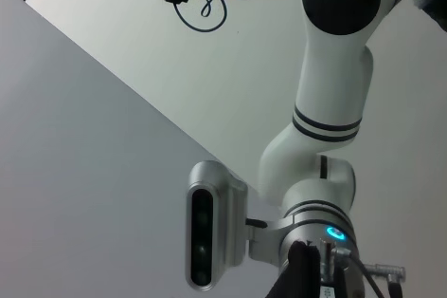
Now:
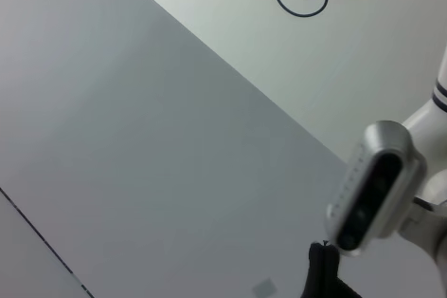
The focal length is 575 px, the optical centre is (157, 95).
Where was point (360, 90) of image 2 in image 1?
[264, 104]
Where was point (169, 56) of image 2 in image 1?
[69, 81]
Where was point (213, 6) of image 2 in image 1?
[123, 25]
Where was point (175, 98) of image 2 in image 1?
[76, 123]
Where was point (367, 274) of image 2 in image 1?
[264, 286]
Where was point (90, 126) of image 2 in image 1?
out of view
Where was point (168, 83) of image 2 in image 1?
[68, 109]
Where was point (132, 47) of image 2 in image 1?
[31, 73]
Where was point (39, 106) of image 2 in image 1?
out of view
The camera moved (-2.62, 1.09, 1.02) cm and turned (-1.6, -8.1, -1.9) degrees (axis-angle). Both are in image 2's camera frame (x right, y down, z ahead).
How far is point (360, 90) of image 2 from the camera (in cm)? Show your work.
Same point in image 1: (264, 104)
Lens distortion: small
Corrected for the turn = (264, 104) rotated by (1.6, 8.1, 1.9) degrees = (351, 93)
Parallax in x = 351 - 360 = -9 px, too small to triangulate
Depth by eye: about 249.9 cm
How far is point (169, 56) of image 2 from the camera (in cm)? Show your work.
Same point in image 1: (69, 81)
Lens distortion: small
Corrected for the turn = (69, 81) rotated by (1.6, 8.1, 1.9) degrees = (152, 64)
Parallax in x = 152 - 169 = -17 px
Pixels from centre = 152 - 157 = -5 px
Depth = (focal length * move right - pixels from centre * move ahead) / parallax = (575 * (-2.62) - (-5) * 1.02) / (-17) = (-1506.5 - (-5.1)) / (-17) = -1501.4 / (-17) = 88.3 cm
